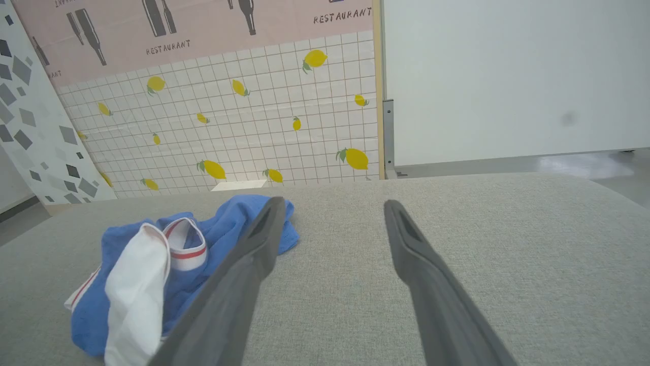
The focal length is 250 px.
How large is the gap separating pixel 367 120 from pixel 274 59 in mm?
370

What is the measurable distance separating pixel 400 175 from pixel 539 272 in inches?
37.75

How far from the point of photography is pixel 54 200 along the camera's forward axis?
126.3cm

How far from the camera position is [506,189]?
1.198ft

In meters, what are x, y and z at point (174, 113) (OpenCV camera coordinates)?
(-0.581, -0.261, 0.947)

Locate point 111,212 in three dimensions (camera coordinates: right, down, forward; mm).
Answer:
(-409, 60, 464)

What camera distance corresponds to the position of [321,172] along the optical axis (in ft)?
3.254

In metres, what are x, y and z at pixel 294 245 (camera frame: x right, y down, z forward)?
(-0.037, 0.077, 0.301)

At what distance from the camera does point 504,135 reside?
102.0 cm

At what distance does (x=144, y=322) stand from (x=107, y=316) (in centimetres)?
6.5

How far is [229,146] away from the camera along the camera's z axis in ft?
3.242

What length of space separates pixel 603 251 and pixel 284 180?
0.905 metres

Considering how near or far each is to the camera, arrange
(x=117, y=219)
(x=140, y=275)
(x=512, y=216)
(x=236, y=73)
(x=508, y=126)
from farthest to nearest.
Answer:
1. (x=508, y=126)
2. (x=236, y=73)
3. (x=117, y=219)
4. (x=512, y=216)
5. (x=140, y=275)

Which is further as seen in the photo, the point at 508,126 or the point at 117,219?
the point at 508,126

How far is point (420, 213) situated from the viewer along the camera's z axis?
330 mm

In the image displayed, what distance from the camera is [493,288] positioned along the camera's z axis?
0.219 metres

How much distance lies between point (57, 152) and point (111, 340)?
143.4 centimetres

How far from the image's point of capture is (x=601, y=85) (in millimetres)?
887

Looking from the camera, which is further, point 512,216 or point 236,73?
point 236,73

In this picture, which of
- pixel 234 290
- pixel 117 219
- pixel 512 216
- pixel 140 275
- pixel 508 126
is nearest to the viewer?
pixel 234 290

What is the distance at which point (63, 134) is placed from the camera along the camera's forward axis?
1046 mm

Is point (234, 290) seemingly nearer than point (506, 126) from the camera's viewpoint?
Yes

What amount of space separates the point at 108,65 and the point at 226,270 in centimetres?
120.4
